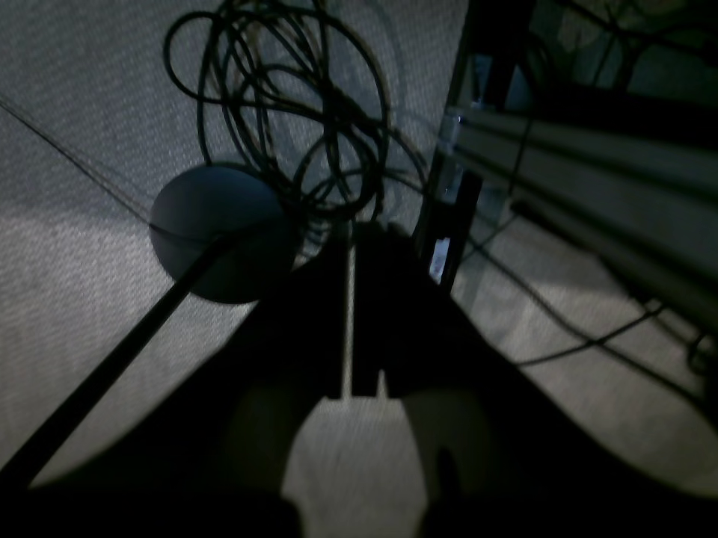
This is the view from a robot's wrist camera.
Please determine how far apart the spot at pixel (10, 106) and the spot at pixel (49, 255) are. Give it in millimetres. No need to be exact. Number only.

82

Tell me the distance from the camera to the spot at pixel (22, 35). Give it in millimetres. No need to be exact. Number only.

198

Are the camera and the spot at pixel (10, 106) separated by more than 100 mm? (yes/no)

yes

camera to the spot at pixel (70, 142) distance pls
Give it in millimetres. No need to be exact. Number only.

219

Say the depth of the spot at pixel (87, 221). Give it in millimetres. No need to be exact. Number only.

234

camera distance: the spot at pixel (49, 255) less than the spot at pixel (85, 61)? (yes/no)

no

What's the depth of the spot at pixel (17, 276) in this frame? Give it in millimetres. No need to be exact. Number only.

246

